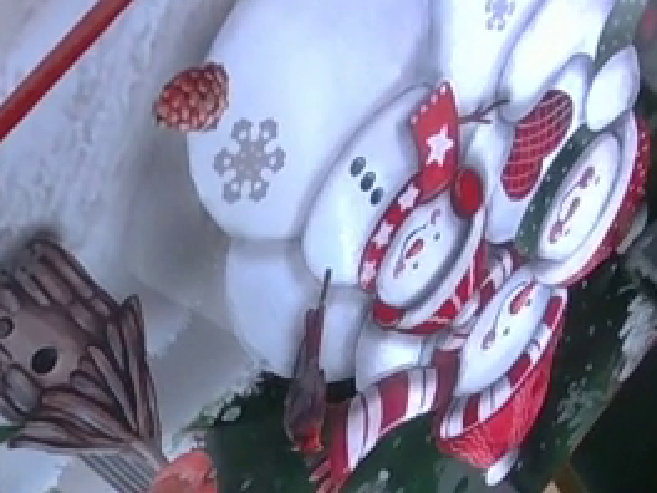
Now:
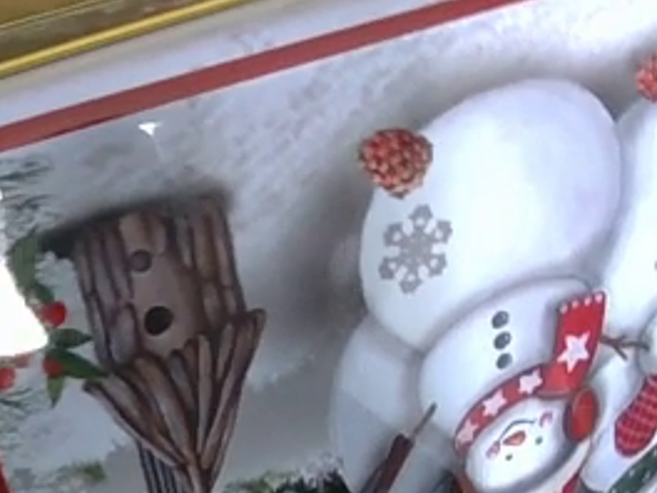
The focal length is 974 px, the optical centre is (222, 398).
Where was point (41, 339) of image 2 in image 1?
moved
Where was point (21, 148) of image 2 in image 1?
moved
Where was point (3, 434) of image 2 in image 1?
moved
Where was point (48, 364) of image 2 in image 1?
moved
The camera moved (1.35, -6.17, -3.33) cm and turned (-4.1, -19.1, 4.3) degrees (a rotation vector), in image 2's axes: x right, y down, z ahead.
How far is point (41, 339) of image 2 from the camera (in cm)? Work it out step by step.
Match in image 1: it moved, so can't triangulate
Estimated depth ~ 11.2 cm
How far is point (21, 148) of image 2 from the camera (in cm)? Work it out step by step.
Match in image 1: it moved, so can't triangulate
Estimated depth ~ 10.4 cm
